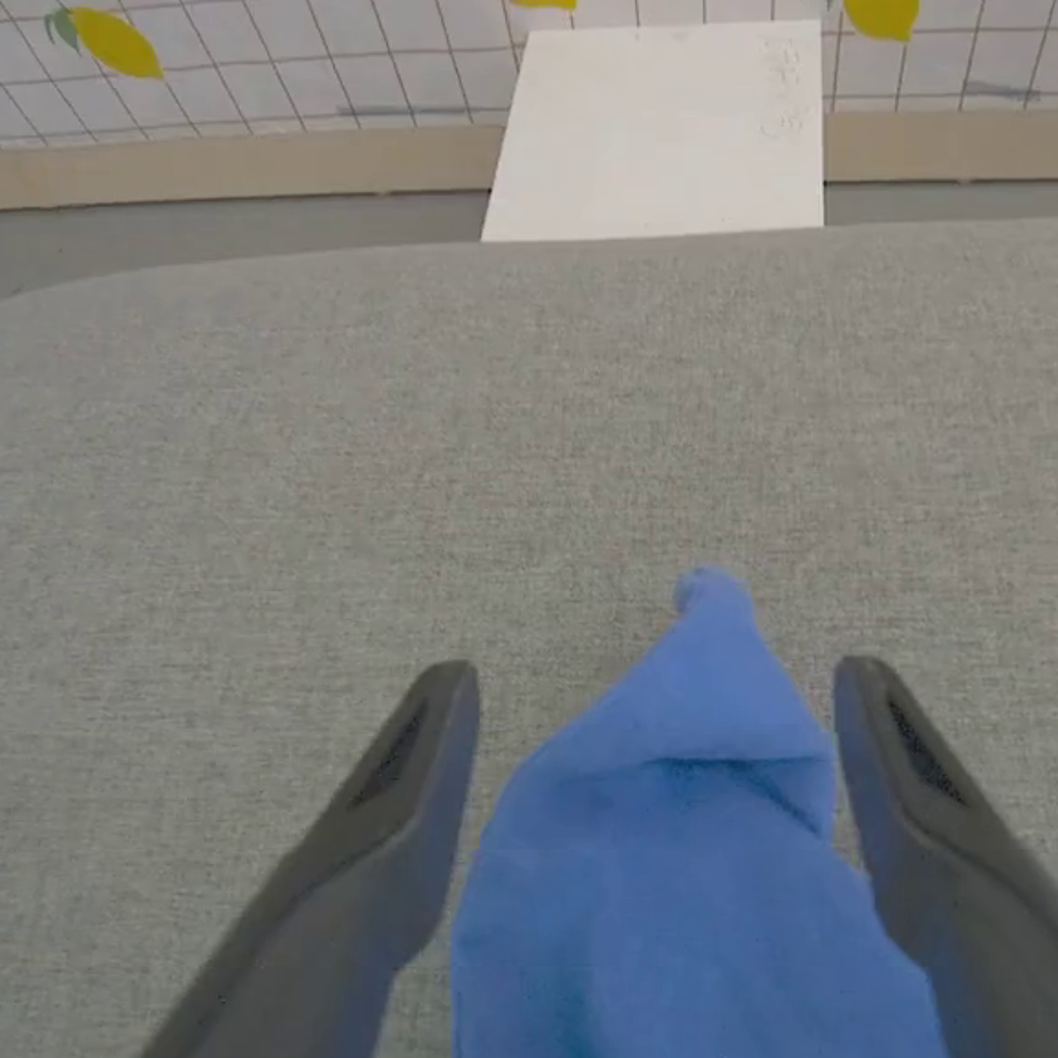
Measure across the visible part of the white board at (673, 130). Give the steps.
Real span ≈ 23.0 cm
Edge pixels: (504, 137), (822, 125)
Span in pixels = √((822 - 504)² + (137 - 125)²) = 318 px
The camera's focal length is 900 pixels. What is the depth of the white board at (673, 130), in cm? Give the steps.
Distance from the camera = focal length × real span / span in pixels = 900 × 23.0 / 318 = 65.1 cm
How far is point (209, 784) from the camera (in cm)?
21.4
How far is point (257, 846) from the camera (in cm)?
20.3
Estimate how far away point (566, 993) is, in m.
0.164
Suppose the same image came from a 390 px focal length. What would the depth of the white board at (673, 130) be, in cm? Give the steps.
Distance from the camera = focal length × real span / span in pixels = 390 × 23.0 / 318 = 28.2 cm
